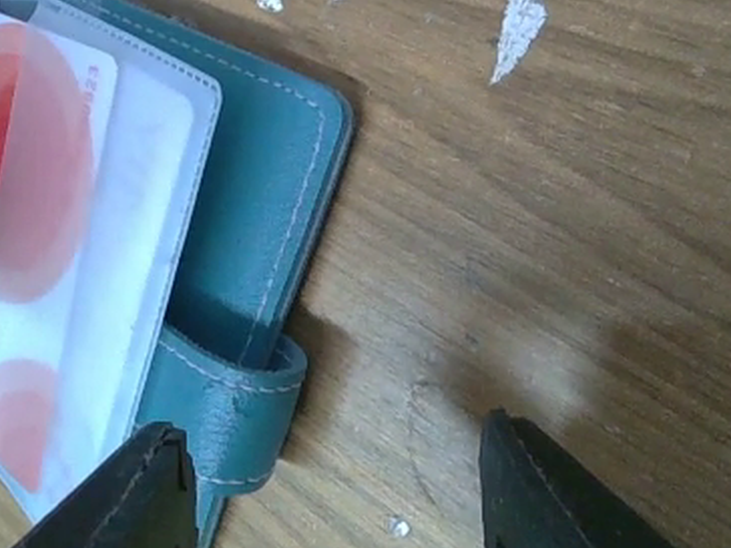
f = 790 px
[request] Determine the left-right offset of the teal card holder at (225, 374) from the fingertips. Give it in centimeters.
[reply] Left: 1.7 cm
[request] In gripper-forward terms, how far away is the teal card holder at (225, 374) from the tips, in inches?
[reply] About 0.9 in
